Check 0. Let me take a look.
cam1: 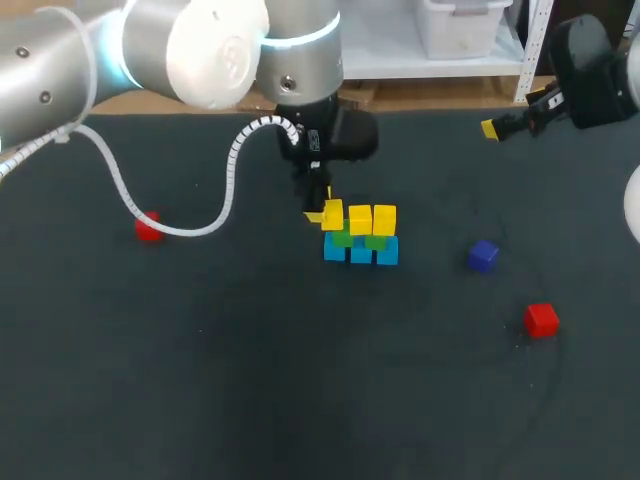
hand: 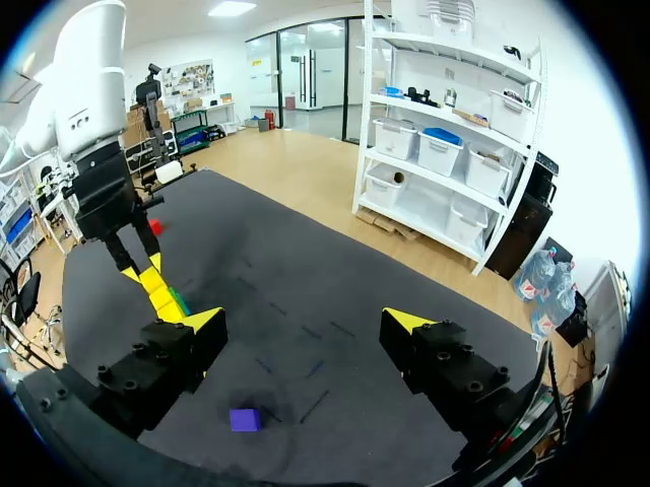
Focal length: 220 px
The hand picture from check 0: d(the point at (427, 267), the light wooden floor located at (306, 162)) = 185 cm
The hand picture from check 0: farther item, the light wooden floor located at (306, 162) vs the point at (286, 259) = the light wooden floor located at (306, 162)
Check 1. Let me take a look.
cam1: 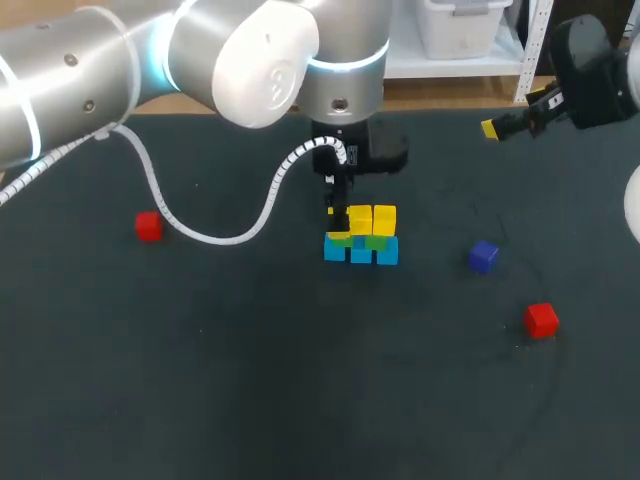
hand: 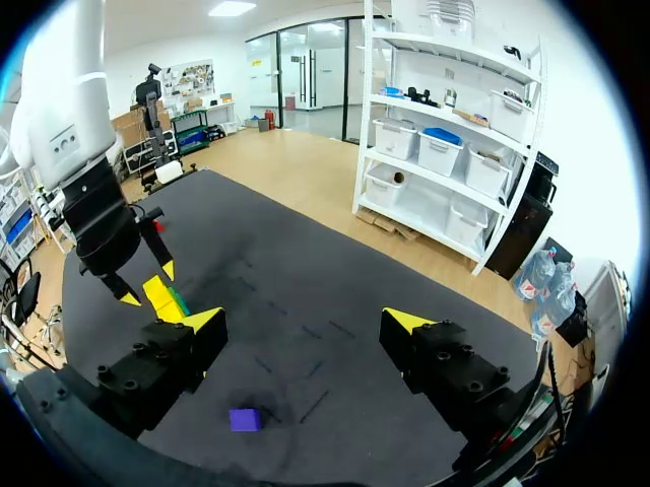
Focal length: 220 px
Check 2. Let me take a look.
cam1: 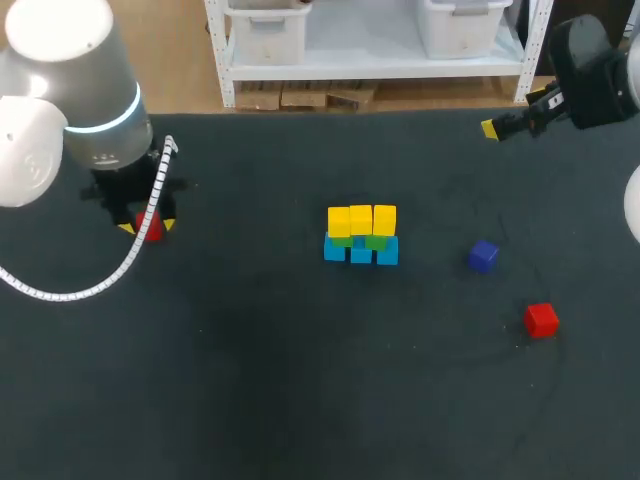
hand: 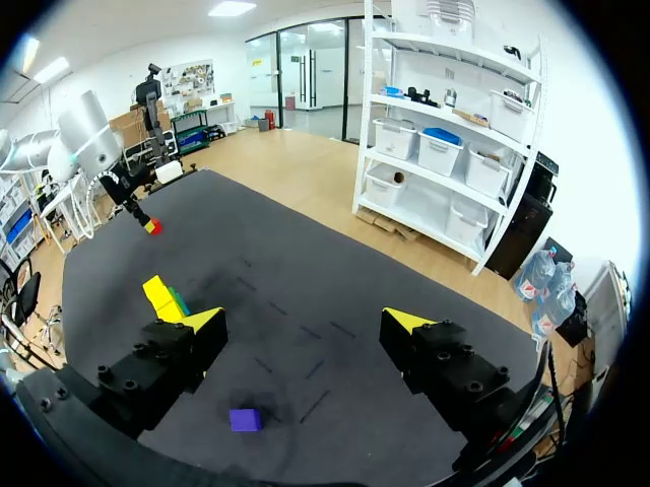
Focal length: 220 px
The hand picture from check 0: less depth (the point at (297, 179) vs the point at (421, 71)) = the point at (421, 71)
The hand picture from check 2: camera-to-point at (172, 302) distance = 22 cm
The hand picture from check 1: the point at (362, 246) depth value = 43 cm
